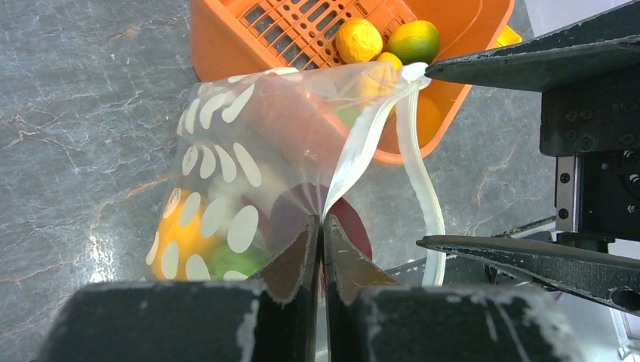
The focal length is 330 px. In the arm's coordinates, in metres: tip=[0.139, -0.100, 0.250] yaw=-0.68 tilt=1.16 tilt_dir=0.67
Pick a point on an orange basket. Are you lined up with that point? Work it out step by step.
Orange basket: pixel (294, 34)
Where the gripper would land, going straight down: (224, 242)
Offset right in the image ≈ 0.069 m
Offset up in the image ≈ 0.271 m
Image right, in the arm's axes = (cos(yaw), sin(yaw)) = (cos(-0.68), sin(-0.68)) = (0.778, -0.629)
Image up, in the arm's axes = (-sin(yaw), cos(yaw)) = (0.629, 0.778)
Move = offset right * image right + offset up * image up = 0.069 * (0.778, -0.629) + 0.271 * (0.629, 0.778) = (0.224, 0.167) m
Target = tip + move = (0.139, -0.100) + (0.224, 0.167) = (0.363, 0.067) m
Length of the move = sqrt(0.224^2 + 0.167^2) = 0.279 m
Lined up (within 0.02 m)? 0.279 >= 0.02, so no
